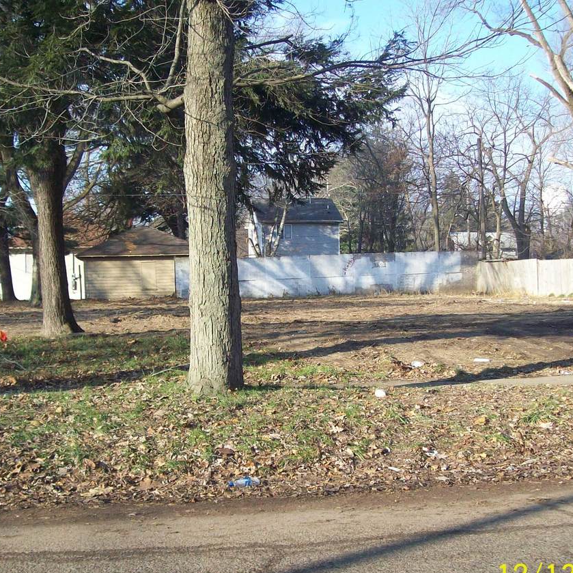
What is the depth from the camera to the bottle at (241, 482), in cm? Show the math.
Edges: (227, 483), (260, 481)
Real size across the view: about 20.8 cm
Apparent size = sqrt((260 - 227)^2 + (483 - 481)^2) = 33 px
Focal length: about 910 px
Depth = focal length * real size / apparent size = 910 * 20.8 / 33 = 573.6 cm
